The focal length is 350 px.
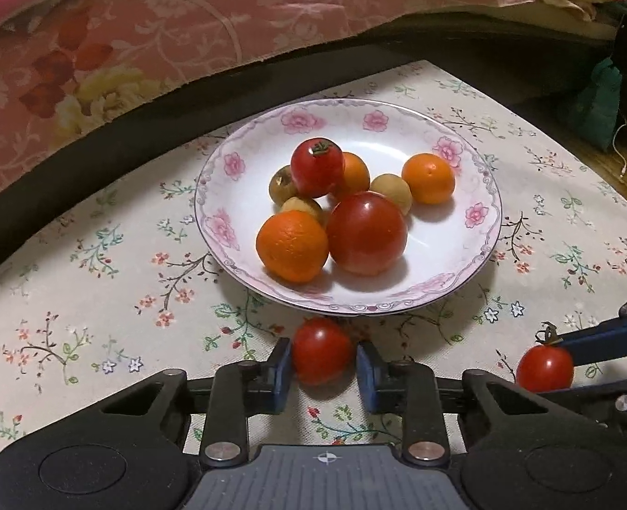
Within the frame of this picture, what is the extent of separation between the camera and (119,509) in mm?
36

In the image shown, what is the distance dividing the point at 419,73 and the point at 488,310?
0.919ft

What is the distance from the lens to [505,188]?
22.9cm

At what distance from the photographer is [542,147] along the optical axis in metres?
0.26

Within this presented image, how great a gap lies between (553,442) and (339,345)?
0.330ft

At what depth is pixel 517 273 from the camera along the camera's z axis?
0.18 meters

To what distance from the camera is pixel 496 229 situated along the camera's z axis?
6.41 inches

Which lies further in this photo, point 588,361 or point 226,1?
point 226,1

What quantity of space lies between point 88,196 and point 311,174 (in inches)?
7.66

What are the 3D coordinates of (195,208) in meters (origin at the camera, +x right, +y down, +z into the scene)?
(-0.064, -0.026, 0.179)

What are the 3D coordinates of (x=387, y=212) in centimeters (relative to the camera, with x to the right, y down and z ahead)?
(3.5, -2.0, 16.2)

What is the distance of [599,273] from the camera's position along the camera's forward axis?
7.06 inches

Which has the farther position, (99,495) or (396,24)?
(396,24)

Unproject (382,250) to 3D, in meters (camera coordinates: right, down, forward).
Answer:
(0.033, -0.002, 0.163)

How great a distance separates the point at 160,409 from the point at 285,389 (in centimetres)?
5.2

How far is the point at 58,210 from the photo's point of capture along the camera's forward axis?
22.5 cm

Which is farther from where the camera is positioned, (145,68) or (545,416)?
(145,68)

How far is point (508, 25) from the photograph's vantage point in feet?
1.29

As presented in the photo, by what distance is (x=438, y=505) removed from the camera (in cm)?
4.1

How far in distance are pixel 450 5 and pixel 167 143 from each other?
1.143ft

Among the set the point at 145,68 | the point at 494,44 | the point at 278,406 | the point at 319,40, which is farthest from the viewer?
the point at 494,44

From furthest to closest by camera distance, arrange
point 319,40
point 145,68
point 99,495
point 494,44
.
point 494,44
point 319,40
point 145,68
point 99,495

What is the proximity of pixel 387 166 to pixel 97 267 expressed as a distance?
0.21 metres
